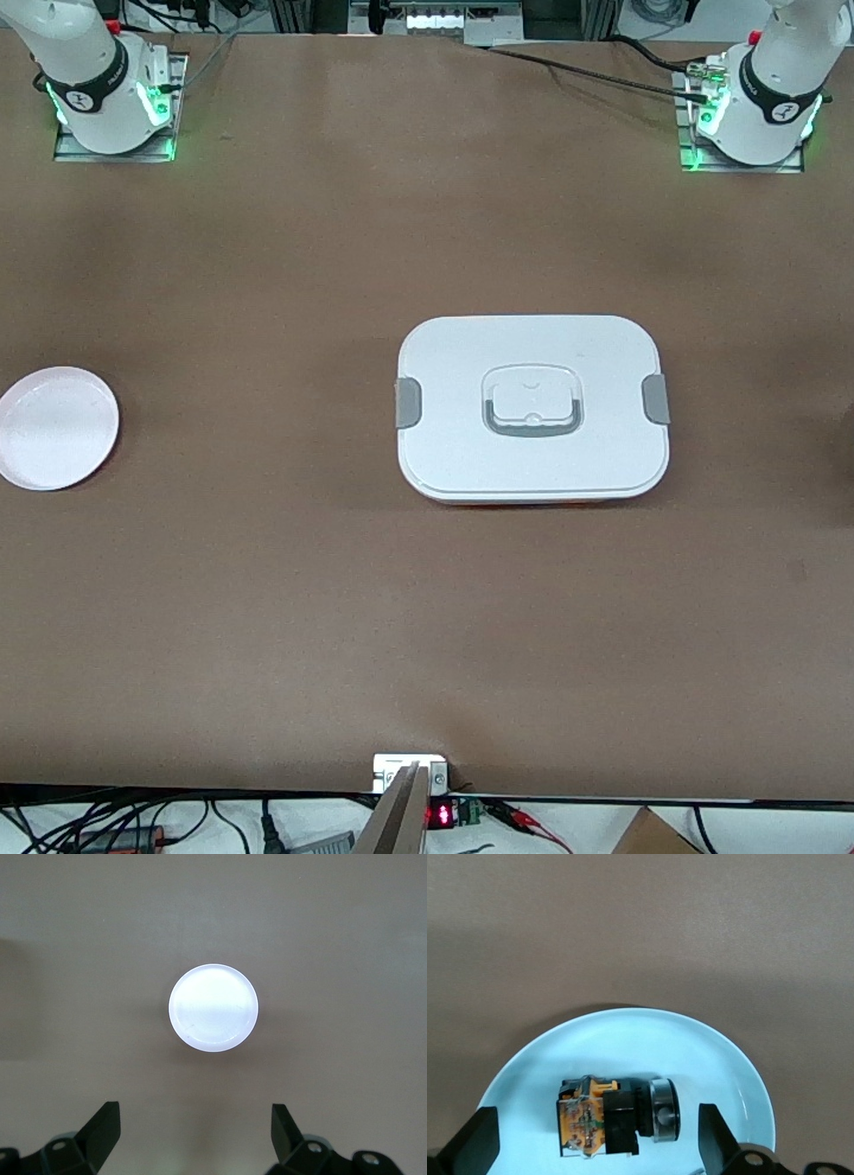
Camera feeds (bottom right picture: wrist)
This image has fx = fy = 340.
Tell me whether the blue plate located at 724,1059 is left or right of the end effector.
Right, I think.
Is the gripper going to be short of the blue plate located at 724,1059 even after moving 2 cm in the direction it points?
yes
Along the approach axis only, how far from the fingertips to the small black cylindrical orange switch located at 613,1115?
Roughly 15 mm ahead of the tips.
